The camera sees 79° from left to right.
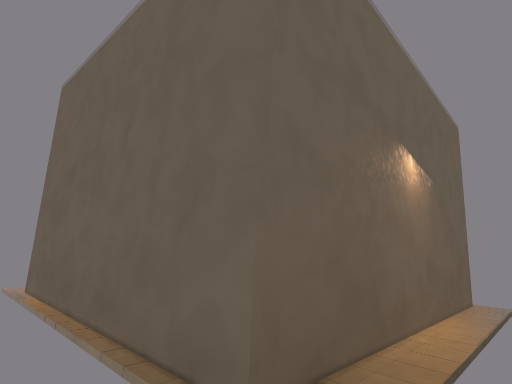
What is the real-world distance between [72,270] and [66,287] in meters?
0.18

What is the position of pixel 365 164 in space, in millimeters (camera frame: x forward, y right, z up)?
(2213, 781, 196)

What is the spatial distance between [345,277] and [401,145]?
1.58 meters

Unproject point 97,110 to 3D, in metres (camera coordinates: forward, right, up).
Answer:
(3.057, -1.562, 0.803)

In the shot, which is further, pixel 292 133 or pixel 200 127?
pixel 200 127

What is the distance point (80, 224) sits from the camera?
9.282 ft

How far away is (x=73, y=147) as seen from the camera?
340.7 centimetres

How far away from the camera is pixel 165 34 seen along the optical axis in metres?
2.28

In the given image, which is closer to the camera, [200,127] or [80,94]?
[200,127]

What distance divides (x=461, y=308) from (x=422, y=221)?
1752 millimetres

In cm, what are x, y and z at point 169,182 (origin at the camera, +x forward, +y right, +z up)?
(187.8, -52.4, 5.8)

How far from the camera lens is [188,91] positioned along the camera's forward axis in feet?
6.26

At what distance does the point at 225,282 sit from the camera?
1.39 m

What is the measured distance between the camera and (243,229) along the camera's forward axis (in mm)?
1374

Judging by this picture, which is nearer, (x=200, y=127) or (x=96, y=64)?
(x=200, y=127)

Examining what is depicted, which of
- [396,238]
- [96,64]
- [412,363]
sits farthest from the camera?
[96,64]

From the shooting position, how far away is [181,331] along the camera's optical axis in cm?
155.1

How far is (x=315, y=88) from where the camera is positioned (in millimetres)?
1803

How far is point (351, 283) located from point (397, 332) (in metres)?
0.83

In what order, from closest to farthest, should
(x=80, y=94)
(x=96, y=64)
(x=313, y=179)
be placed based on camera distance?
(x=313, y=179)
(x=96, y=64)
(x=80, y=94)

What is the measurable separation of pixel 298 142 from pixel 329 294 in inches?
33.20

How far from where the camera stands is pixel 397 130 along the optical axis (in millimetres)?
2794

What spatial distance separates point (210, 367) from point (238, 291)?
0.37m
